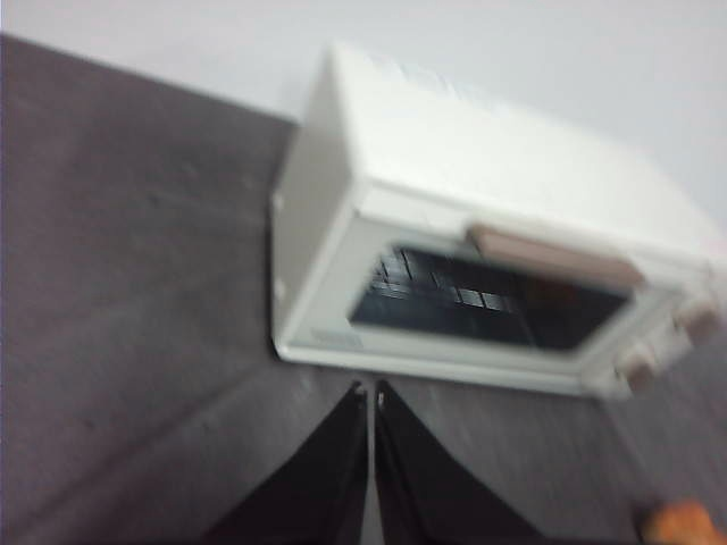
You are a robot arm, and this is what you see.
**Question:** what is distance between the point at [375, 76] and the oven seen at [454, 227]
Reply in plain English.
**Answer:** Roughly 16.1 centimetres.

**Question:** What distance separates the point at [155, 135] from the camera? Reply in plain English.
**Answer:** The depth is 58.0 centimetres.

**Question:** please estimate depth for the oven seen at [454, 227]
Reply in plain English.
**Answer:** 31.4 centimetres from the camera.

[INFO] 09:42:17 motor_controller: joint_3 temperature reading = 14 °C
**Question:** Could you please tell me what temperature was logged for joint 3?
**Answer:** The logged temperature for joint 3 is 14 °C.

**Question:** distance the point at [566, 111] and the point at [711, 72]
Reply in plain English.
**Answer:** It's about 21.0 centimetres.

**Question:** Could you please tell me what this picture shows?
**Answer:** The picture shows a white toaster oven with a brown handle on a dark surface, seen in a blurry view from a robot's wrist or hand-held gripper.

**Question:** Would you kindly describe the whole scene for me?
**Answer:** A white, boxy appliance that looks like a toaster oven sits on a dark grey surface, with a brown handle and a dark window on its front and knobs at the right. Dark gripper fingers reach up from the bottom edge, and a blurry orange object is partly visible in the lower right corner. The background behind the surface is pale, and the image is somewhat out of focus.

